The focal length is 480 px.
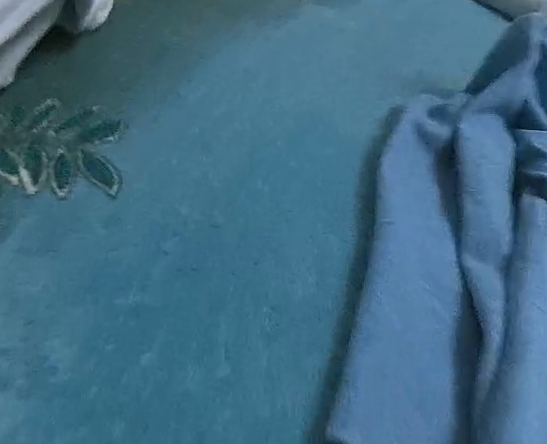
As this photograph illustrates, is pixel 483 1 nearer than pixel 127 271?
No

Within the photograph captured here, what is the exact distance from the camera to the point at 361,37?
1.041 feet

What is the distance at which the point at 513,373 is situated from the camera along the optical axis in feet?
0.495

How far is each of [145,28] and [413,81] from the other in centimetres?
17.0

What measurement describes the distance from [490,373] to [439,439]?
0.034 meters

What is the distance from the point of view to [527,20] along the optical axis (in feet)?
0.801

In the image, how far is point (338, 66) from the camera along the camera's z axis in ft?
0.920

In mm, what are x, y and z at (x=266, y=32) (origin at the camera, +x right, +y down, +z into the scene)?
(-12, -119, 289)

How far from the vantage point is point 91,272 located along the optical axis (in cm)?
15.6

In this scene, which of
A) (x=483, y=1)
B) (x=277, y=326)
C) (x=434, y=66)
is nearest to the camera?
(x=277, y=326)

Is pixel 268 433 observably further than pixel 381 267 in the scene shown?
No

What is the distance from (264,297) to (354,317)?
33 millimetres

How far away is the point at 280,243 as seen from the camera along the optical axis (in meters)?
0.181

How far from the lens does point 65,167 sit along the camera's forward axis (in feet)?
0.601

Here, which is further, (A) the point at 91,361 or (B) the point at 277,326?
(B) the point at 277,326

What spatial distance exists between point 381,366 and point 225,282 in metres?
0.060

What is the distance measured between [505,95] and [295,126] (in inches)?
4.75

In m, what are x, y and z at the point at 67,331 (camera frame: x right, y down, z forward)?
(-0.067, 0.029, 0.140)

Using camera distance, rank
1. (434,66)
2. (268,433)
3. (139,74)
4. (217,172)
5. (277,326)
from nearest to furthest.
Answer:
(268,433) < (277,326) < (217,172) < (139,74) < (434,66)

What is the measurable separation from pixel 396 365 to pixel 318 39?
224mm

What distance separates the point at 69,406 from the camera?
0.125 meters

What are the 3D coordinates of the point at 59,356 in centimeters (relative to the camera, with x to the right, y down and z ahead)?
(-6.8, 3.6, 13.4)

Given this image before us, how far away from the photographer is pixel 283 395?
0.142m
